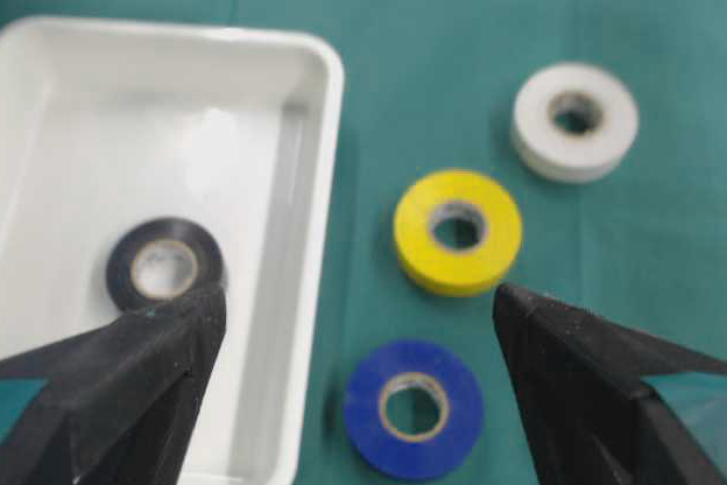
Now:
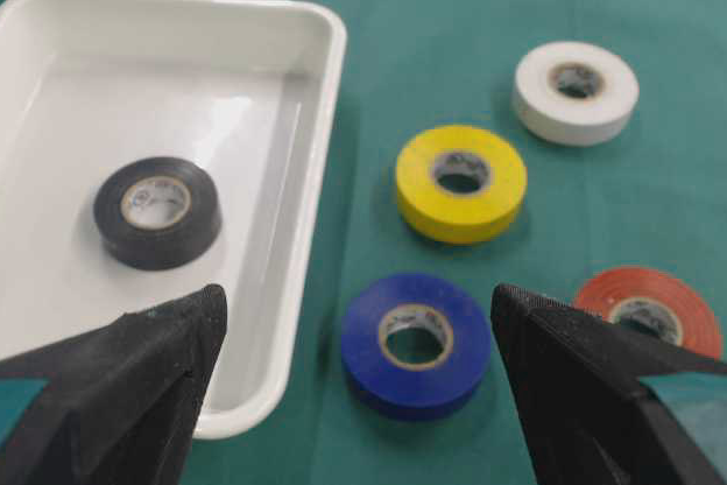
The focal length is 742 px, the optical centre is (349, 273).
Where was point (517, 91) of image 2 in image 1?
[516, 126]
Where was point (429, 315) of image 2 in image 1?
[426, 384]
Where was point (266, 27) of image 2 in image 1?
[262, 62]
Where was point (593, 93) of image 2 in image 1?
[592, 127]
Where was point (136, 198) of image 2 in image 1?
[145, 264]
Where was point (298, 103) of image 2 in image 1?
[297, 139]
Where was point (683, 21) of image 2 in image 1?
[689, 28]
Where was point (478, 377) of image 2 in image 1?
[471, 448]
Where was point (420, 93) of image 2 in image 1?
[418, 124]
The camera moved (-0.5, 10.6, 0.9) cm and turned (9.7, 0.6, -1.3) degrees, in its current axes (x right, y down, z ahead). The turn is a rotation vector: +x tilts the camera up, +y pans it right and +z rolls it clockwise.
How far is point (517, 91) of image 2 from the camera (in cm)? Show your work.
In image 1: (516, 126)
Lens distortion: small
With the camera's turn undone = (516, 126) rotated by (-9.7, -0.6, 1.3) degrees = (507, 257)
Shift in y = 257 - 91 = 166 px
Pixels from centre = 257 - 273 = -16 px
Depth = (focal length * move down - pixels from centre * move ahead) / shift = (742 * 10.6 - (-16) * 0.9) / 166 = (7865.2 - (-14.4)) / 166 = 7879.6 / 166 = 47.5 cm
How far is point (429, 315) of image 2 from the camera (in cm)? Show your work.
In image 1: (426, 384)
Lens distortion: small
With the camera's turn undone = (426, 384) rotated by (-9.7, -0.6, 1.3) degrees = (417, 519)
Shift in y = 519 - 315 = 204 px
Pixels from centre = 519 - 273 = 246 px
Depth = (focal length * move down - pixels from centre * move ahead) / shift = (742 * 10.6 - 246 * 0.9) / 204 = (7865.2 - 221.4) / 204 = 7643.8 / 204 = 37.5 cm
